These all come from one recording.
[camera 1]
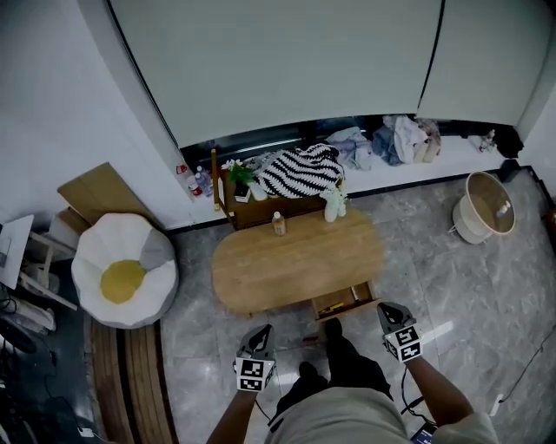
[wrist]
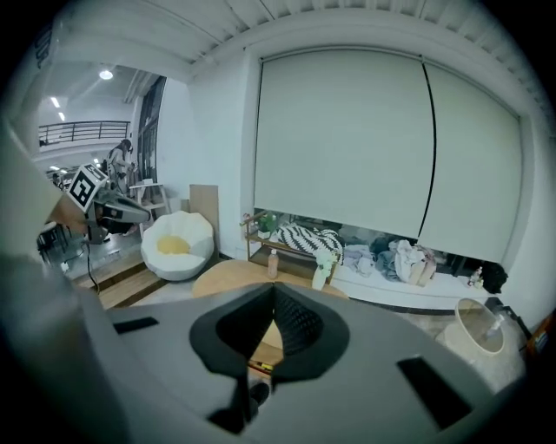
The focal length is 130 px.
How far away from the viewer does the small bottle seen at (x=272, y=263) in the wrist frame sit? 81.5 centimeters
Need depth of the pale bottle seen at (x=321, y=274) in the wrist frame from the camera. 64.6 centimeters
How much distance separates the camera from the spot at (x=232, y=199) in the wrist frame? 138.0 centimeters
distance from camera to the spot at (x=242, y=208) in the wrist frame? 139.0 centimeters
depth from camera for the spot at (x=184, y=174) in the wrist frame 168.6 centimeters
